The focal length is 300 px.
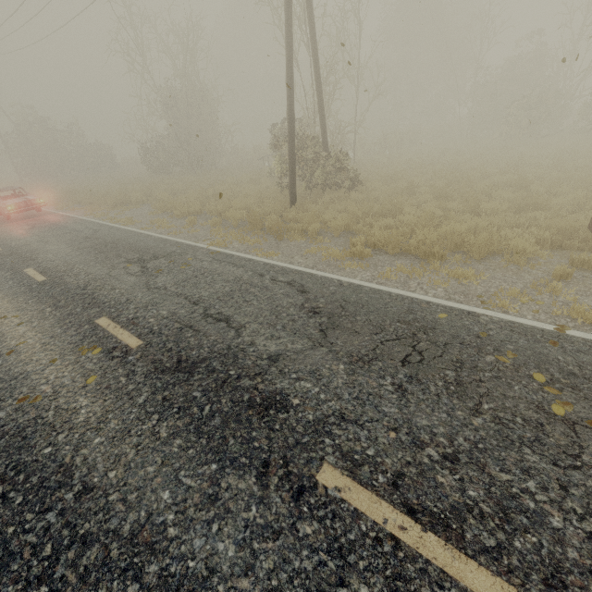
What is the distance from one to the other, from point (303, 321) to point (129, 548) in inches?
131

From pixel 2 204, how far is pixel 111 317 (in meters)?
14.8

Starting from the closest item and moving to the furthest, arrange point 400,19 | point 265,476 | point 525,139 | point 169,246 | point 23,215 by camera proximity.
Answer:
point 265,476
point 169,246
point 23,215
point 525,139
point 400,19

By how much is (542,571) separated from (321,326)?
3305 mm

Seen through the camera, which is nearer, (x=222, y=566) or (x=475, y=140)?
(x=222, y=566)

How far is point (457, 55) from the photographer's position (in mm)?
30594

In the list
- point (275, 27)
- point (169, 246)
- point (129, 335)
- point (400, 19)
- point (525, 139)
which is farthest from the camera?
point (275, 27)

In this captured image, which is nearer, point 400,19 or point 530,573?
point 530,573

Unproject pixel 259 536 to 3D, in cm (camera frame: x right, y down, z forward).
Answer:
(-29, 192, 237)

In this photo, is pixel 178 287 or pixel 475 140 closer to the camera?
pixel 178 287

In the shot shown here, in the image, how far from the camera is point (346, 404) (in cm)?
336

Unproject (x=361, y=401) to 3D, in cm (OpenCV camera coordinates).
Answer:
(74, 121, 338)

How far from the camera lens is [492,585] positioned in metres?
1.99

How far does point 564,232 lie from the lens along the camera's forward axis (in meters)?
7.51

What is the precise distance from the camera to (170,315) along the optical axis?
5422mm

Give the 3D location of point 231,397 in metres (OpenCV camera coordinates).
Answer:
(-0.79, 1.24, 3.62)

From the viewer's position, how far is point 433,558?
2.14 m

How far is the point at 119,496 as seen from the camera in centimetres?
276

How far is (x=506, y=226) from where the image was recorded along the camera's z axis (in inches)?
316

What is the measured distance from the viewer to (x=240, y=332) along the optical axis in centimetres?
476

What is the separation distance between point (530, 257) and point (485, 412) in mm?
5074

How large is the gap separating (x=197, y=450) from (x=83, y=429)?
1.51 m
